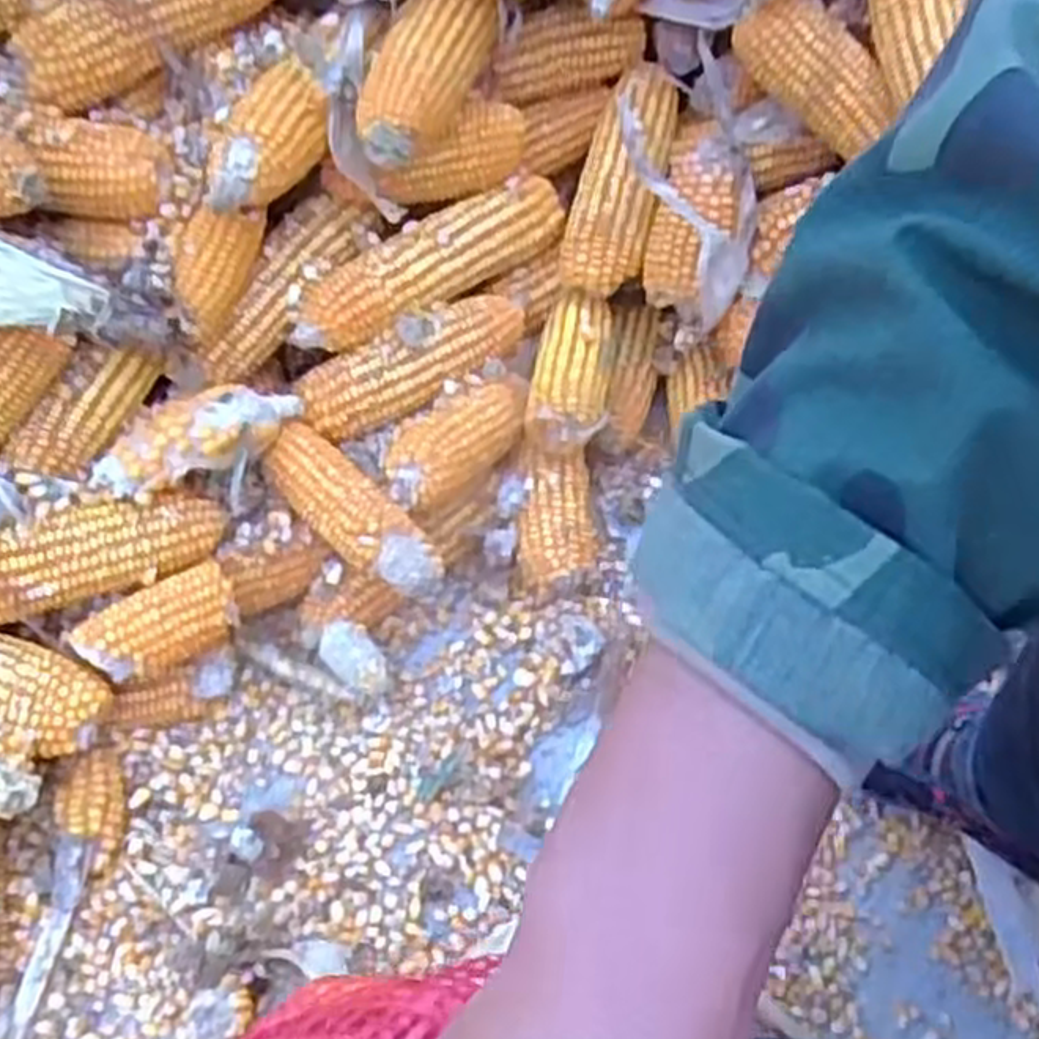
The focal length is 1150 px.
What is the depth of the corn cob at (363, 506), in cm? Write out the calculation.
Edge pixels: (274, 434), (428, 587)
Physical size ~ 12.7 cm
Apparent size = sqrt((428 - 274)**2 + (587 - 434)**2) = 217 px
Depth = focal length * physical size / apparent size = 1150 * 12.7 / 217 = 67.3 cm
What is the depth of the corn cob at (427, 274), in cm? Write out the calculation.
Edge pixels: (293, 328), (562, 201)
Physical size ~ 18.3 cm
Apparent size = sqrt((562 - 293)**2 + (328 - 201)**2) = 297 px
Depth = focal length * physical size / apparent size = 1150 * 18.3 / 297 = 70.9 cm
